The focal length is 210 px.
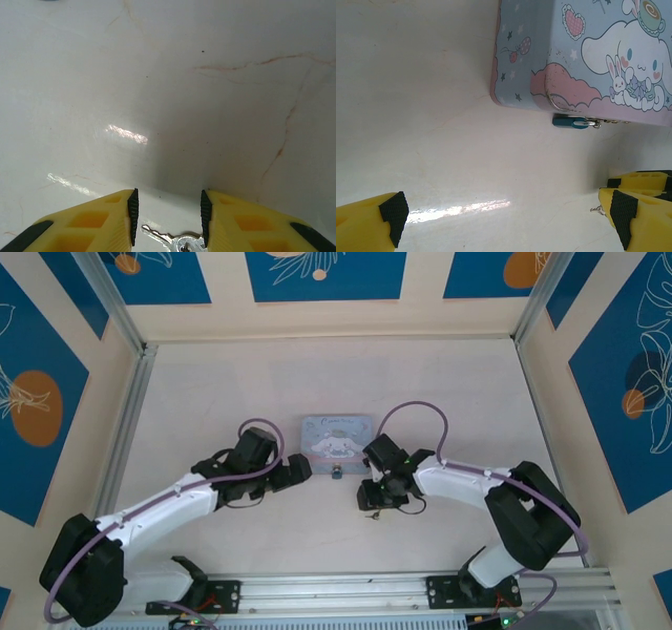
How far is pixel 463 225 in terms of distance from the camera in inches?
6.79

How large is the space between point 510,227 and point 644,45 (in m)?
0.191

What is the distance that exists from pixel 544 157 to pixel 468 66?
11.5 centimetres

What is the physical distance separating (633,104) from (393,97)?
17.1 cm

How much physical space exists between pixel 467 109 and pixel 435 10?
76mm

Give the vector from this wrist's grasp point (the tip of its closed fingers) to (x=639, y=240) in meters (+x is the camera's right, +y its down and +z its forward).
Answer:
(0.048, 0.008, -0.018)

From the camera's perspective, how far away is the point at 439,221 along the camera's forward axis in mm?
162

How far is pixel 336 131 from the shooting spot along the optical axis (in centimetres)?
12.7

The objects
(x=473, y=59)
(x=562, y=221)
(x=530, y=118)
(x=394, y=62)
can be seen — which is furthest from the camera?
(x=562, y=221)

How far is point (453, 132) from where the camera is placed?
0.533 feet

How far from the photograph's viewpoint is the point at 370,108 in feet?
0.441

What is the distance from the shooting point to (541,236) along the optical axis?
217 millimetres

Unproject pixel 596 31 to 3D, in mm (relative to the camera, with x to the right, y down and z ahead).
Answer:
(56, -57, 125)

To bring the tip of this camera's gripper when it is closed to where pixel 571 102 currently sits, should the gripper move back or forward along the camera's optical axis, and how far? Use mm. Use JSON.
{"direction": "forward", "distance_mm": 25}

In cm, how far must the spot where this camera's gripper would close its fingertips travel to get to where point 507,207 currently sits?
10.8

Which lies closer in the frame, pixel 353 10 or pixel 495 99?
pixel 353 10

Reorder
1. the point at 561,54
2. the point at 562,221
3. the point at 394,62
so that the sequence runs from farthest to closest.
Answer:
the point at 562,221, the point at 394,62, the point at 561,54

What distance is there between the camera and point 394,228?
8.6 cm

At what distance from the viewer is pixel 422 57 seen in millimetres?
147

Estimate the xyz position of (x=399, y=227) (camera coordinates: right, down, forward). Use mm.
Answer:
(-46, 45, 90)

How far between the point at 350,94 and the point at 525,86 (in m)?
0.110

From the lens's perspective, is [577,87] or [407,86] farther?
[407,86]

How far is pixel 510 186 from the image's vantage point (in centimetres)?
19.2

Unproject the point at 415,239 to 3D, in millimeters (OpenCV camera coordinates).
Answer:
(-67, 87, 155)

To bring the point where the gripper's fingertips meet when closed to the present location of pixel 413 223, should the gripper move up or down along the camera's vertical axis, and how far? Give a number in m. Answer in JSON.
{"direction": "down", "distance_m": 0.039}

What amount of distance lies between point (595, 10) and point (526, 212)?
0.178 meters

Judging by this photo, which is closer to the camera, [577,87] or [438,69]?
[577,87]
